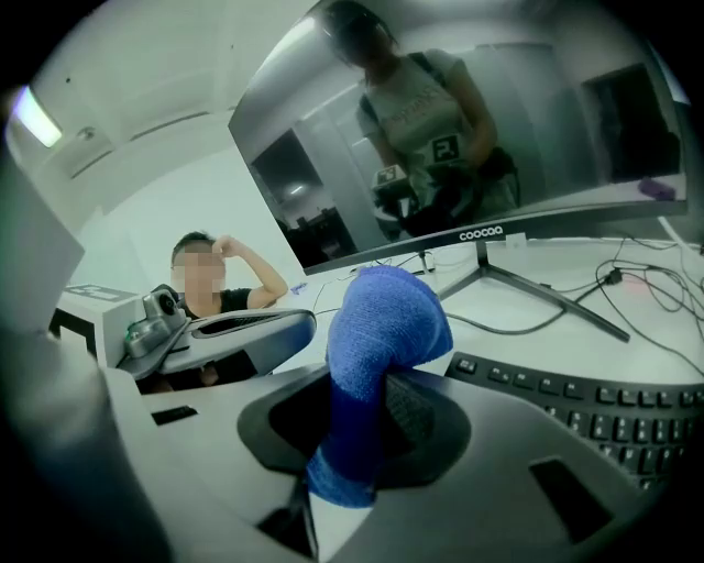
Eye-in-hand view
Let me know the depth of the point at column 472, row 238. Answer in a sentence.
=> The camera depth at the point at column 472, row 238 is 15.0 centimetres.
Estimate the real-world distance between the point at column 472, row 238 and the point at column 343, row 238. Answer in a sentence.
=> The direct distance between the point at column 472, row 238 and the point at column 343, row 238 works out to 17.2 centimetres.
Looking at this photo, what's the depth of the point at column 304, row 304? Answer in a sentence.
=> In this image, the depth of the point at column 304, row 304 is roughly 50.3 centimetres.
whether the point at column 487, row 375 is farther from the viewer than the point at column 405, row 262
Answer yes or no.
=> no
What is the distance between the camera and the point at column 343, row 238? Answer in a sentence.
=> The camera is separated from the point at column 343, row 238 by 24.7 centimetres.
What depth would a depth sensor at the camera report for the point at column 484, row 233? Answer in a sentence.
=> In camera coordinates, the point at column 484, row 233 has a depth of 14.1 centimetres.
